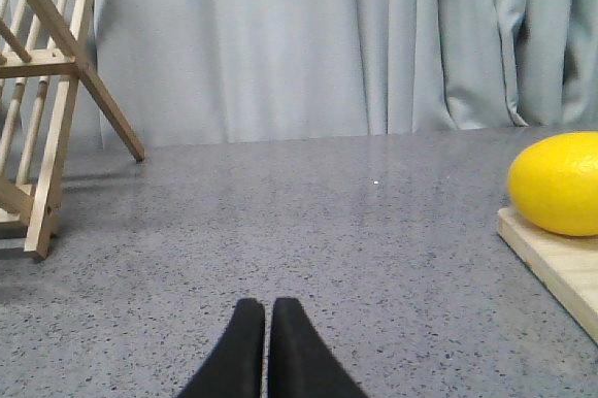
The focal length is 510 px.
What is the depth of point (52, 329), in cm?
31.0
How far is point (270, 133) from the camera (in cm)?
71.5
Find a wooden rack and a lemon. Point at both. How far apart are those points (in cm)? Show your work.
Wooden rack: pixel (3, 29), depth: about 42.2 cm
Lemon: pixel (553, 174), depth: about 31.2 cm
Gap across the image: about 40.9 cm
Depth gap = 42.2 - 31.2 = 11.0 cm
Straight-line distance = sqrt(gap across the image^2 + depth gap^2) = sqrt(40.9^2 + 11.0^2) = 42.4 cm
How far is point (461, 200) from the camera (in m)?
0.45
